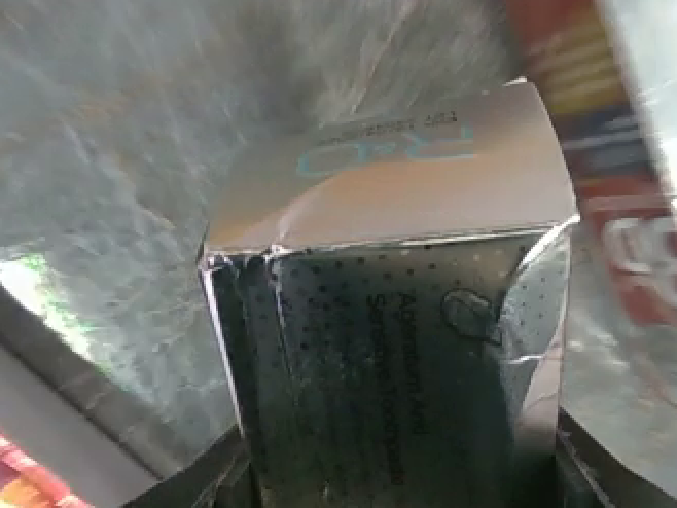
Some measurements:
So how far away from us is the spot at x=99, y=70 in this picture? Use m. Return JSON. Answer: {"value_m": 0.217}
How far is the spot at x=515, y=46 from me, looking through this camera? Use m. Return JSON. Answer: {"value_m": 0.229}
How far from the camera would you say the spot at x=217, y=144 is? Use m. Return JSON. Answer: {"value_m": 0.223}
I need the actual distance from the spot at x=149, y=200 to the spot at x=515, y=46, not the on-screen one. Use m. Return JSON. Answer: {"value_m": 0.110}
